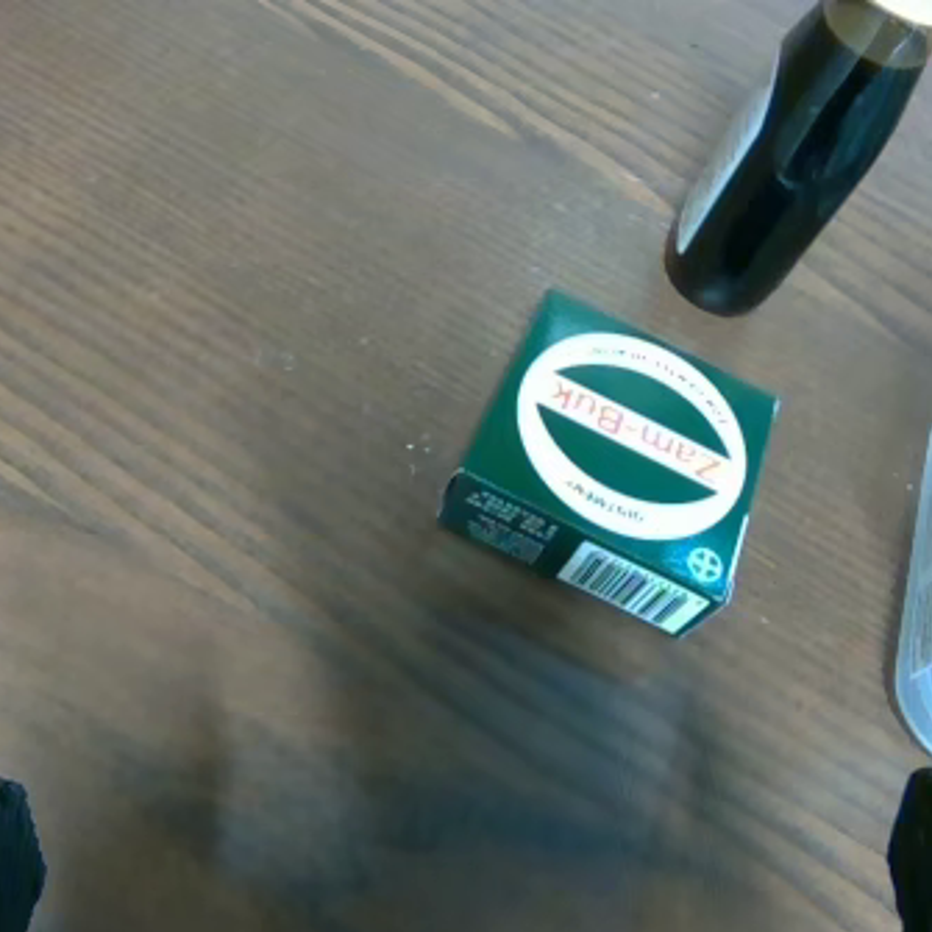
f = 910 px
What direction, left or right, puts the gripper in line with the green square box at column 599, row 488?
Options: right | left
right
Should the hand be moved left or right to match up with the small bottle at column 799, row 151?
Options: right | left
right
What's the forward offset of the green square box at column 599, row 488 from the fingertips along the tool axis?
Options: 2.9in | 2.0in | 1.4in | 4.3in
4.3in
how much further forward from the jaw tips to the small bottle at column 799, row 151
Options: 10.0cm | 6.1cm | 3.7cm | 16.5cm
16.5cm
